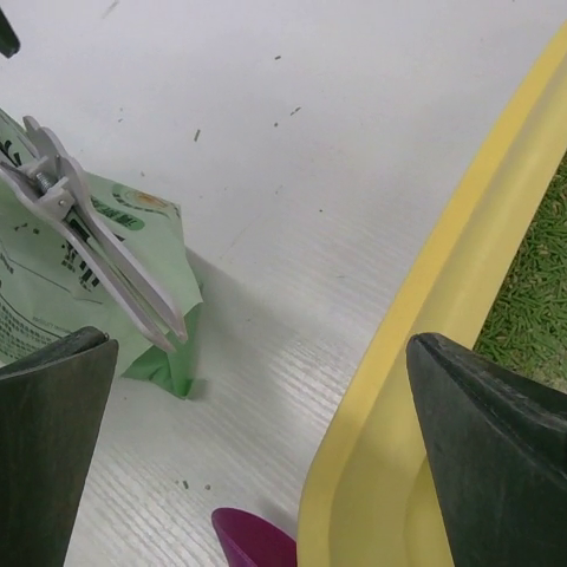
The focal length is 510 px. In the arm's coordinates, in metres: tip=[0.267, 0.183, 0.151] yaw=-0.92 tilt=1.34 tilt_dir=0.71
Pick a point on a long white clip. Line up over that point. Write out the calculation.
Long white clip: pixel (47, 182)
Going straight down, the gripper lands at: (325, 433)
Error right in the image ≈ -0.080 m
Error up in the image ≈ 0.066 m
Image right, in the arm's axes = (cos(yaw), sin(yaw)) = (cos(-0.92), sin(-0.92)) = (0.606, -0.796)
Image up, in the arm's axes = (-sin(yaw), cos(yaw)) = (0.796, 0.606)
Move = error right × image right + error up × image up = -0.080 × (0.606, -0.796) + 0.066 × (0.796, 0.606) = (0.004, 0.104) m
Goal = tip + move = (0.267, 0.183) + (0.004, 0.104) = (0.271, 0.287) m
Distance to move = √(0.004² + 0.104²) = 0.104 m
Already lined up (within 0.02 m)? 0.104 ≥ 0.02, so no
